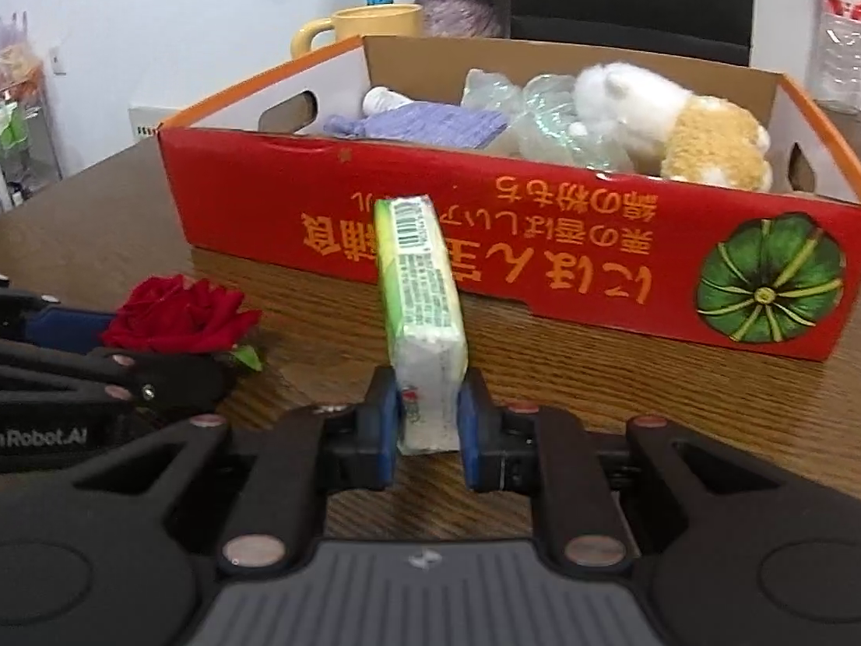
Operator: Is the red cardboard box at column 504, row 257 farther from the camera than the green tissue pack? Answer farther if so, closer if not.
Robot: farther
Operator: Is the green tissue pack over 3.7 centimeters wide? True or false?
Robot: false
